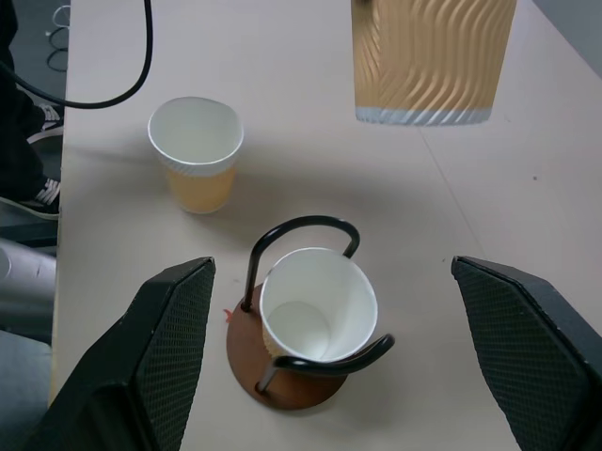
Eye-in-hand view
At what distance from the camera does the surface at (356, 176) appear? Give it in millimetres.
Close to 406 millimetres.

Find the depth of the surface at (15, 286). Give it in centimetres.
The surface at (15, 286) sits about 43.1 centimetres away.

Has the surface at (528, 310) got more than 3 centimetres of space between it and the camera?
Yep

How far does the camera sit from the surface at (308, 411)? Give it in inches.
Somewhere near 10.9 inches.

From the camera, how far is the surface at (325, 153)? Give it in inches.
Depth: 16.3 inches.

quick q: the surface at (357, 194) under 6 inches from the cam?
Nope

